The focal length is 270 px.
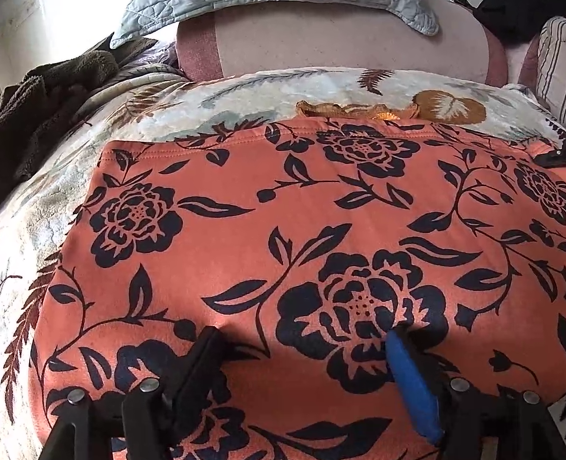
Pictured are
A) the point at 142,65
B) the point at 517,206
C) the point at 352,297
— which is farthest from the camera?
the point at 142,65

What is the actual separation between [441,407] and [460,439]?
0.60 inches

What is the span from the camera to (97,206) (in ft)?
0.569

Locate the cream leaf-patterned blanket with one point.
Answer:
[7,265]

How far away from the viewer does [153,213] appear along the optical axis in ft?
0.529

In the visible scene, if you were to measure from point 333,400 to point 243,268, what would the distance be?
0.073 metres

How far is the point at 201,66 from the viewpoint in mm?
472

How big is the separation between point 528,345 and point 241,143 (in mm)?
228

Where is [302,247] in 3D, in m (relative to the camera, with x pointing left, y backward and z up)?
(-0.009, -0.134, -0.009)

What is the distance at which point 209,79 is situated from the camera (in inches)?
19.28

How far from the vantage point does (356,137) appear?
0.202 meters

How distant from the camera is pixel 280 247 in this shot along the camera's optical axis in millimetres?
135

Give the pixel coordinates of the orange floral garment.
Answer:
(326, 238)

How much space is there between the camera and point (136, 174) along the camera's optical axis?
19.6 cm

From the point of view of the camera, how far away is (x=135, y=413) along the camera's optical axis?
0.055 metres

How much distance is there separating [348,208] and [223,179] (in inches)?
3.31

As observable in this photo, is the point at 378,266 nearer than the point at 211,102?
Yes

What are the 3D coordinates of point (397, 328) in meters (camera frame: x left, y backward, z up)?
(-0.047, -0.099, -0.040)

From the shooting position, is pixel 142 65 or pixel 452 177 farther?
pixel 142 65
